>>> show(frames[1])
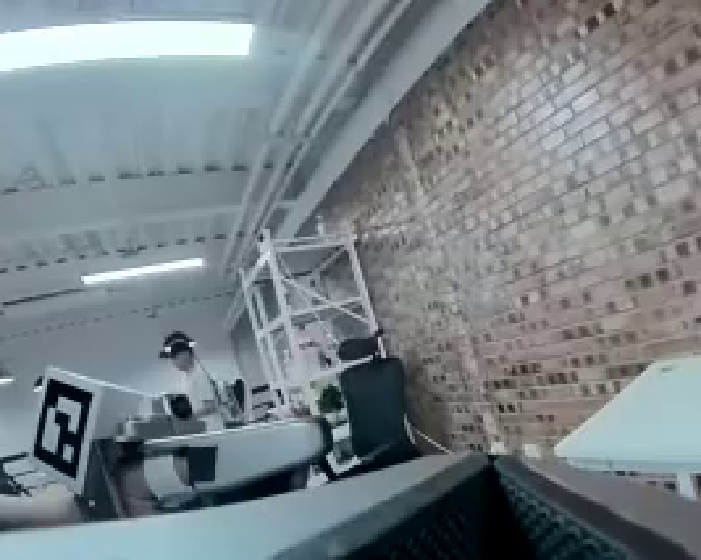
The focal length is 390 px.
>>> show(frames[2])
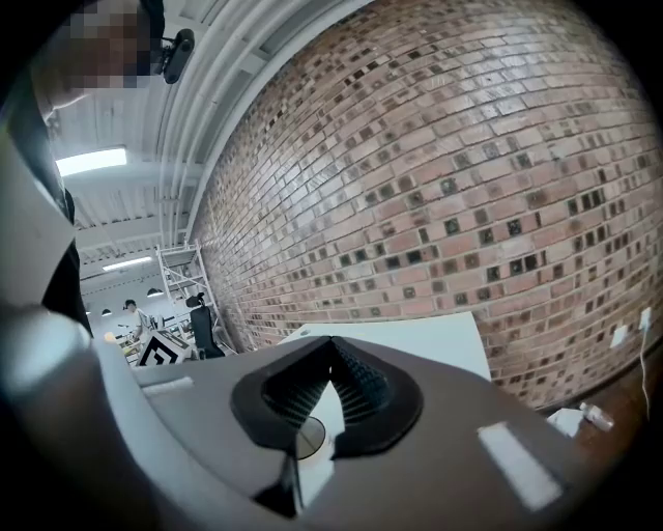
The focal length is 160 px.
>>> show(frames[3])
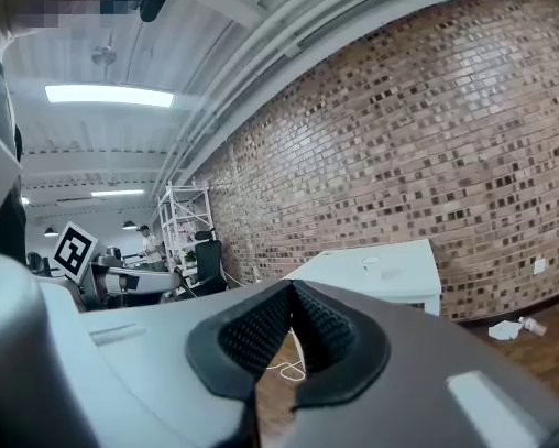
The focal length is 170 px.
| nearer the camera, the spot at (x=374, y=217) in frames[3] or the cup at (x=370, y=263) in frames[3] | cup at (x=370, y=263) in frames[3] |
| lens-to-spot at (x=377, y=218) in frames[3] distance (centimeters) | 103 |
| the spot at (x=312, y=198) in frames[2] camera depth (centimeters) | 67 |
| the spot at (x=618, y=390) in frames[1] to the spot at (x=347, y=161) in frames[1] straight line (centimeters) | 225 |
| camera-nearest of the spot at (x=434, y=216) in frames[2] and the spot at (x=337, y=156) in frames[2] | spot at (x=434, y=216) in frames[2] |
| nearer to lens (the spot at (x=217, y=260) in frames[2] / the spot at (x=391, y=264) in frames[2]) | spot at (x=391, y=264) in frames[2] |
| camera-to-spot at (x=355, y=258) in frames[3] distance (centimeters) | 100 |
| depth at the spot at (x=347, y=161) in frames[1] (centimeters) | 278 |
